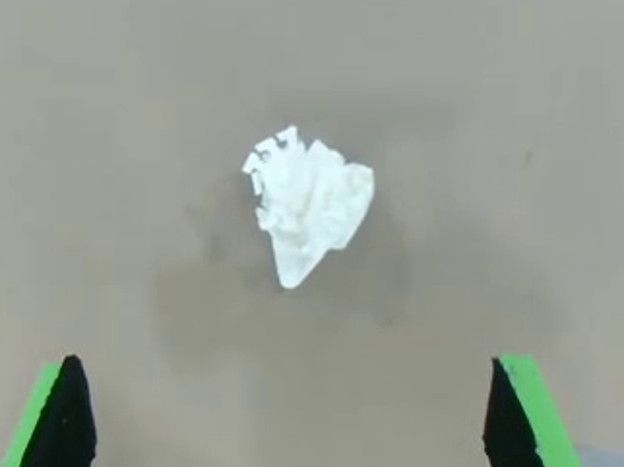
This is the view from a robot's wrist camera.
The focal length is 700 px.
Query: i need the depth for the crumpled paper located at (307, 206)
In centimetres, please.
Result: The camera is 27.9 centimeters from the crumpled paper located at (307, 206).
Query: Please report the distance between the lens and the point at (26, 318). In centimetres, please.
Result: Estimated at 31.7 centimeters.
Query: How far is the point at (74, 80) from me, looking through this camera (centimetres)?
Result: It's 31.1 centimeters away.
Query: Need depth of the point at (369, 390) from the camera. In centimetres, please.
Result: I'd say 31.3 centimeters.
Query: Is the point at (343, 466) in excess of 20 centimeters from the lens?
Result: yes
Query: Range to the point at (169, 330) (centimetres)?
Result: 31.4 centimeters or so.
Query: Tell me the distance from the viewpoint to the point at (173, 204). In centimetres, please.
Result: 31.2 centimeters, roughly.
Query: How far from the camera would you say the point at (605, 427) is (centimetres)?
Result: Close to 31.0 centimeters.
